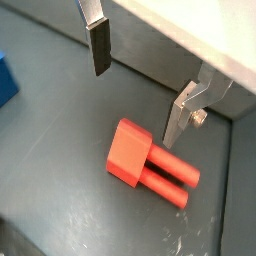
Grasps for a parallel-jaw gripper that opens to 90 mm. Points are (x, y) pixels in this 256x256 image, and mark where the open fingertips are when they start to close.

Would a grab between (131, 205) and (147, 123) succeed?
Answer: Yes

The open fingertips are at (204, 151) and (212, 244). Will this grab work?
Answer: No

